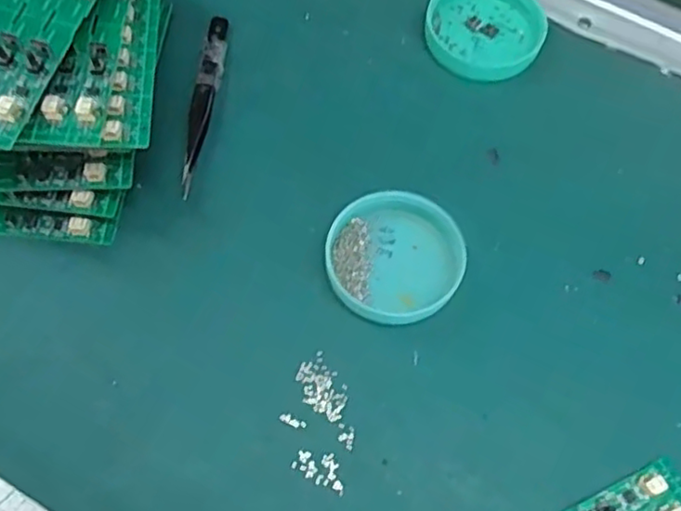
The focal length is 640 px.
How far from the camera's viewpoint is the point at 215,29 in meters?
0.375

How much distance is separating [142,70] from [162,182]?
54 mm

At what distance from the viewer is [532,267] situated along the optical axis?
0.321 metres

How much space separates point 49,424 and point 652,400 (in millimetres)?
270

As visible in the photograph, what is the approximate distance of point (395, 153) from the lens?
34.7cm

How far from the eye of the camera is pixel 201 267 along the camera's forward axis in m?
0.308

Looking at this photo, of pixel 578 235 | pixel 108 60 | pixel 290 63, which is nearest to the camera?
pixel 108 60

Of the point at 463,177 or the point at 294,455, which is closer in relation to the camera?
the point at 294,455

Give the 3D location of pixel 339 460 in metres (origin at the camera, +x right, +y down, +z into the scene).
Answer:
(-0.001, 0.088, 0.270)

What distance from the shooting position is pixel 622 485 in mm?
270

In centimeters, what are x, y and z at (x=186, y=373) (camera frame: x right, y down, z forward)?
(-7.0, 5.4, 28.6)

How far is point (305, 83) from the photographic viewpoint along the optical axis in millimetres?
364

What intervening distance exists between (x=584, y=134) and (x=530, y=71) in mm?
49

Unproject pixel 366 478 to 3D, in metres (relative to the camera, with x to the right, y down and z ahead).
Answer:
(0.011, 0.095, 0.267)

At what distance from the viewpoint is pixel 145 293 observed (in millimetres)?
302

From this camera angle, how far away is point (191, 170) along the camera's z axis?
13.03 inches

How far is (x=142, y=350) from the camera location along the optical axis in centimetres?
28.9

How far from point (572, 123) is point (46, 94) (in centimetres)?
26.8

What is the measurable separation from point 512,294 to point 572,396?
0.056 meters

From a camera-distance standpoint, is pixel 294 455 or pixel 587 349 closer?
pixel 294 455

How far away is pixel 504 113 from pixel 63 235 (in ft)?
0.790

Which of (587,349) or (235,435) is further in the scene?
(587,349)

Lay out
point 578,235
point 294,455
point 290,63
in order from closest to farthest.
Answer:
point 294,455
point 578,235
point 290,63
